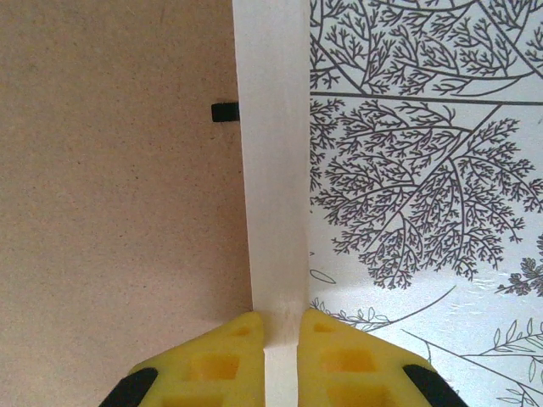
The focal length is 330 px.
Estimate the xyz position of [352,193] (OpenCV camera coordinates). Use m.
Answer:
(0.022, -0.003, 0.094)

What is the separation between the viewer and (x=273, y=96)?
3.08 inches

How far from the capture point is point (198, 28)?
7.9cm

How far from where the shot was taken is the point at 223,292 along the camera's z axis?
102 millimetres

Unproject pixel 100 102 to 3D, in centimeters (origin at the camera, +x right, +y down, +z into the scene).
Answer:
(-4.5, -2.6, 8.4)

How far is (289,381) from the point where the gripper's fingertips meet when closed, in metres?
0.02

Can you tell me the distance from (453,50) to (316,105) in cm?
3.6

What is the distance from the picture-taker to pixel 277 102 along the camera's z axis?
79 mm

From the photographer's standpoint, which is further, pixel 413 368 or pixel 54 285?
pixel 54 285

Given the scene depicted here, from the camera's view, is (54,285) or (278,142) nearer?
(278,142)

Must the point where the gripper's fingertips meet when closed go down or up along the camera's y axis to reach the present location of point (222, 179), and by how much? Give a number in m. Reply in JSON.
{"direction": "up", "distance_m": 0.042}

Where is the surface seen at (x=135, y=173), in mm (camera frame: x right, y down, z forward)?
(-38, -8, 90)

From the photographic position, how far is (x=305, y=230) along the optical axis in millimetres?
95

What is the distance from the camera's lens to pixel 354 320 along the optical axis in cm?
10.9

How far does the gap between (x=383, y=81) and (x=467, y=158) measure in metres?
0.03

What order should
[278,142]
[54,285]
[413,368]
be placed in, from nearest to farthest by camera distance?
1. [413,368]
2. [278,142]
3. [54,285]

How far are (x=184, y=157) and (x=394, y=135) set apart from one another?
5.6 centimetres

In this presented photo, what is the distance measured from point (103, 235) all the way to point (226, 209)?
3.8cm

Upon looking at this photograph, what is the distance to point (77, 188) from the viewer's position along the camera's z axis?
92 millimetres

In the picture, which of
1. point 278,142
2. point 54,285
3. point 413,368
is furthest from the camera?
point 54,285

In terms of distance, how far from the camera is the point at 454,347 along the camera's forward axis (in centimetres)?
11.2

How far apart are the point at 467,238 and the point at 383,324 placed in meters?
0.04

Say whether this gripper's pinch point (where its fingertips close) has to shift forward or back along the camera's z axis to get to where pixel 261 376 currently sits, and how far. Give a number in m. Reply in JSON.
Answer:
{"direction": "back", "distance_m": 0.030}

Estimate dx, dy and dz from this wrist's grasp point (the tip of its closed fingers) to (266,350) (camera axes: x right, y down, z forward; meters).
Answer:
(-0.003, 0.009, 0.006)

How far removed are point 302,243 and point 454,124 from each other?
0.05 m

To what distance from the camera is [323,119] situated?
0.09 metres
